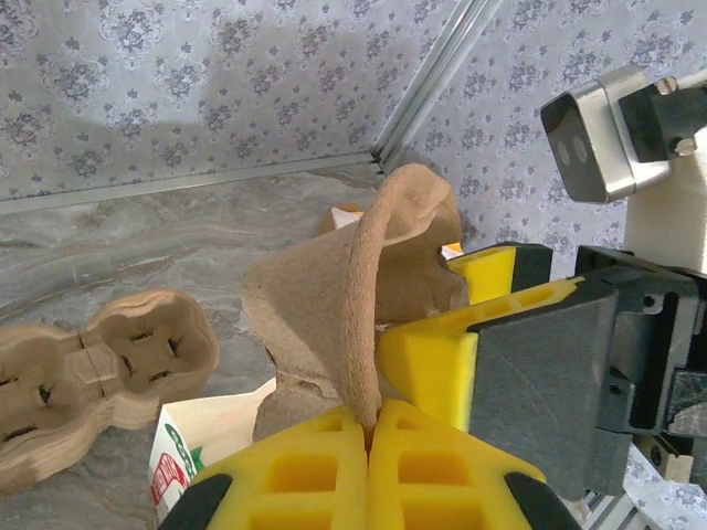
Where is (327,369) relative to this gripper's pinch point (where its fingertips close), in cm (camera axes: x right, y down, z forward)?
(-0.8, -1.2, 0.4)

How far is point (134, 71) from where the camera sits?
19.72 inches

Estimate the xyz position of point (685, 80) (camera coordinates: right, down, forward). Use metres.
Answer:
(0.101, -0.057, 0.132)

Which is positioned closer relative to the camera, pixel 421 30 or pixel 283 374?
pixel 283 374

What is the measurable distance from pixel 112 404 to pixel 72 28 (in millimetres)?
371

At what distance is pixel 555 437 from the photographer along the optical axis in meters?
0.117

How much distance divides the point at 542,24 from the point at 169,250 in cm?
62.0

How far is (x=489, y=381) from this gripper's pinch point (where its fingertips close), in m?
0.041

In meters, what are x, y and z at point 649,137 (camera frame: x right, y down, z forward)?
(0.092, -0.040, 0.135)

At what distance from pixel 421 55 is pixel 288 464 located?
784 mm

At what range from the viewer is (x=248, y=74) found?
587 millimetres

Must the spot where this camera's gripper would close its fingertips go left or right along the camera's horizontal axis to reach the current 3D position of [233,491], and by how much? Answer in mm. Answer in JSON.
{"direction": "left", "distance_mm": 19}

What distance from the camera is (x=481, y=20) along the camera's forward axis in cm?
68.0

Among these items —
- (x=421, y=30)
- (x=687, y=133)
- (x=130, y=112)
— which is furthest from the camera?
(x=421, y=30)

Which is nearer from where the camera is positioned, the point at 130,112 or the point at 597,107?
the point at 597,107

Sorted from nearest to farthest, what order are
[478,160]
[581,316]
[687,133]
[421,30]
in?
[581,316]
[687,133]
[421,30]
[478,160]

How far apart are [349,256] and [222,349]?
0.510m

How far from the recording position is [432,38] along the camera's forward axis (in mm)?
715

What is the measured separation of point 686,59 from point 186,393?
2.168 feet

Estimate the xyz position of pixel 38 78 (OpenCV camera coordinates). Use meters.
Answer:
(-0.340, -0.198, 0.454)

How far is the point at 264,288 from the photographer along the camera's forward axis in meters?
0.108

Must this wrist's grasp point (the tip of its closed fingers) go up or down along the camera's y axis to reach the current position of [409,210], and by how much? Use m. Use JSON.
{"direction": "up", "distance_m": 0.049}

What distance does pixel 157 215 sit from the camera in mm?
615

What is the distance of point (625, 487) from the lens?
695mm

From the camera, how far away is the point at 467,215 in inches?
32.02

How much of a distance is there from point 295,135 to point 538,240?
0.447 metres

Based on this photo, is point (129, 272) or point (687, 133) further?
point (129, 272)
